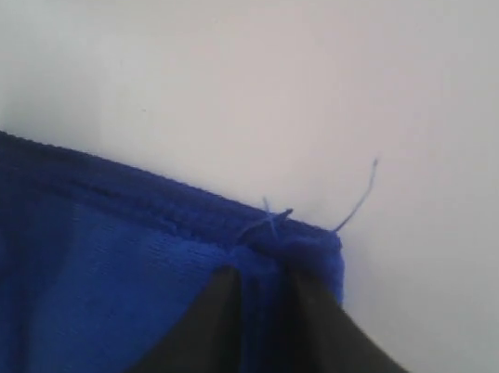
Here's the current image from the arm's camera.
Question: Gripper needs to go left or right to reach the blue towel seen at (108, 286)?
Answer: left

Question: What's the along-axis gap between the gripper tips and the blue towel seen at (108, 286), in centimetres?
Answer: 1.9cm

